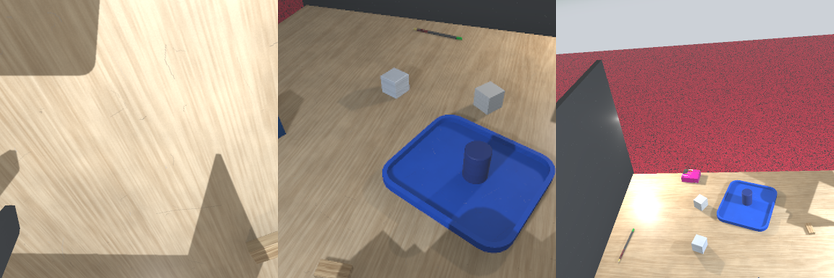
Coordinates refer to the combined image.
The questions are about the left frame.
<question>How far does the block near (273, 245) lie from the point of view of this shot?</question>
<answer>The depth is 11.4 inches.</answer>
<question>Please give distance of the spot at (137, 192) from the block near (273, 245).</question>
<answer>They're about 5.2 inches apart.</answer>
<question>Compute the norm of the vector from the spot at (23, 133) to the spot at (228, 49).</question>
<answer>~5.7 inches</answer>
